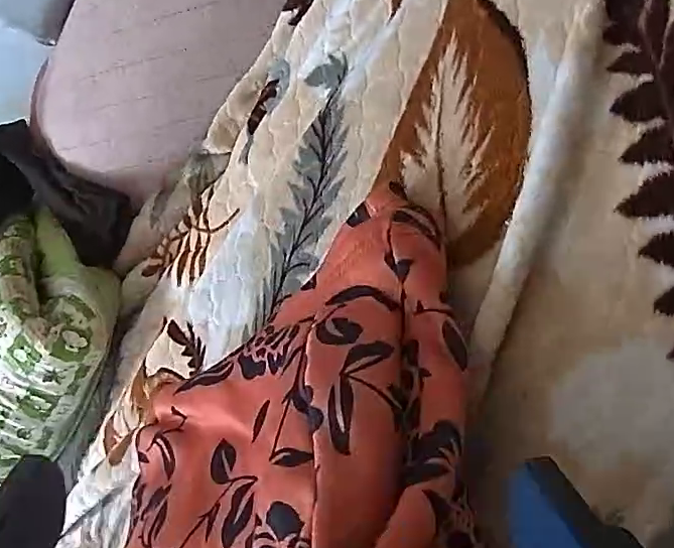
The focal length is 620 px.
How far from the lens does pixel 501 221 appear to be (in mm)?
249

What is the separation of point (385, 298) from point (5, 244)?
1.869ft

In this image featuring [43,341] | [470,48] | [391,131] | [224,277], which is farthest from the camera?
[43,341]

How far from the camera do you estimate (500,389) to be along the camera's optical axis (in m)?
0.22

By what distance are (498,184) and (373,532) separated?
151 mm

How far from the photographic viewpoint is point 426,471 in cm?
19.2

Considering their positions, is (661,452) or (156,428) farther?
(156,428)

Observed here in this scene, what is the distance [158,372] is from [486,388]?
345mm

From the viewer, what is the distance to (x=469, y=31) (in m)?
0.30

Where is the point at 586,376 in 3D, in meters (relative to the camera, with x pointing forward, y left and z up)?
(0.190, -0.082, -0.033)

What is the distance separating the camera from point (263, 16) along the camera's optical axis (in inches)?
19.53

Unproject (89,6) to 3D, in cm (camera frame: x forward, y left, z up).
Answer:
(54.4, 24.3, 27.2)

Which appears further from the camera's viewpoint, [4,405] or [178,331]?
[4,405]

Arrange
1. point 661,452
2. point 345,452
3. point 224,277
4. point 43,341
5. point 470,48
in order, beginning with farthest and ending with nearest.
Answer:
point 43,341 > point 224,277 > point 470,48 > point 345,452 > point 661,452

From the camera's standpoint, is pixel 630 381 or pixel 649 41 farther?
pixel 649 41

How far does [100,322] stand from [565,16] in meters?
0.51

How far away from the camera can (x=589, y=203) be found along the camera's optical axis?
0.21m

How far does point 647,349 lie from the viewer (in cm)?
17.3

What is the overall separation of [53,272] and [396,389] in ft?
1.75

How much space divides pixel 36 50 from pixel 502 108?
742 millimetres

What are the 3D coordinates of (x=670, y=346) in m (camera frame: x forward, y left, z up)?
(0.165, -0.100, -0.021)

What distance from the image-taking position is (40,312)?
603 millimetres

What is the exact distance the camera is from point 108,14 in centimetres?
52.4
